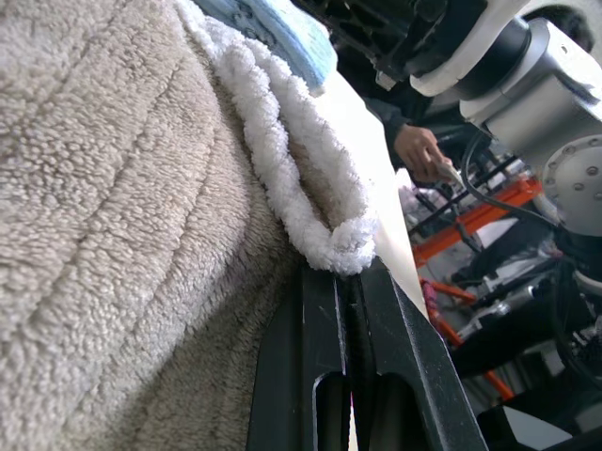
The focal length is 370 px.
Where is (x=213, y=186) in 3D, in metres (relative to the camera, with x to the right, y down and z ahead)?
(-0.019, -0.008, 0.079)

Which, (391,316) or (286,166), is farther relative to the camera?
(286,166)

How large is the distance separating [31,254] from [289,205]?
0.161 ft

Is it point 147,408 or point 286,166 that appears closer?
point 147,408

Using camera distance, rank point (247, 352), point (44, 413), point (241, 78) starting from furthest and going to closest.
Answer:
1. point (241, 78)
2. point (247, 352)
3. point (44, 413)

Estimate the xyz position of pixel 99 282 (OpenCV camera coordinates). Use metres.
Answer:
(-0.032, 0.009, 0.057)

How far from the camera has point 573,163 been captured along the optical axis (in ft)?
0.62

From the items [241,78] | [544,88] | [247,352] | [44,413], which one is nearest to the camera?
[44,413]

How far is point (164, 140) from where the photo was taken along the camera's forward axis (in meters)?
0.07

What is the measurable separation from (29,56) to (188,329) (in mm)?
54

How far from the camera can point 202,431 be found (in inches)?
2.66

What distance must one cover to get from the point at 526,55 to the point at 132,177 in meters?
0.18

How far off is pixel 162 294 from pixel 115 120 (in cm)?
3.3

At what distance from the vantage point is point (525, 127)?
191 mm

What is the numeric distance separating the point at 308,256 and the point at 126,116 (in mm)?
44

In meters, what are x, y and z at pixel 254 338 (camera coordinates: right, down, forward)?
(-0.010, 0.024, 0.078)

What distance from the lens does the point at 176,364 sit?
66 millimetres

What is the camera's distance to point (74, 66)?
0.06m

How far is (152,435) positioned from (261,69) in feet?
0.30

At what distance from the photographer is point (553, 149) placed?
0.19 meters

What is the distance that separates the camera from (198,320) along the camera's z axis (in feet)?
0.23

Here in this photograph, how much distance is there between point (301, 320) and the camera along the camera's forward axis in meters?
0.07

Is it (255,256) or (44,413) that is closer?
(44,413)
